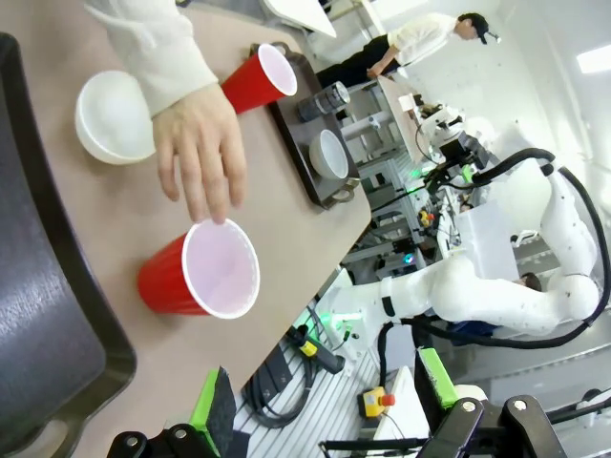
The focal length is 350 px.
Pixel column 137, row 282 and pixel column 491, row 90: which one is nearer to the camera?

pixel column 137, row 282

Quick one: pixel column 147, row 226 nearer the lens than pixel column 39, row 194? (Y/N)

N

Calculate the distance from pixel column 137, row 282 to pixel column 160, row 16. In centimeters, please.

28.2 cm

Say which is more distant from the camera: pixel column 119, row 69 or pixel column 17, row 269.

pixel column 119, row 69

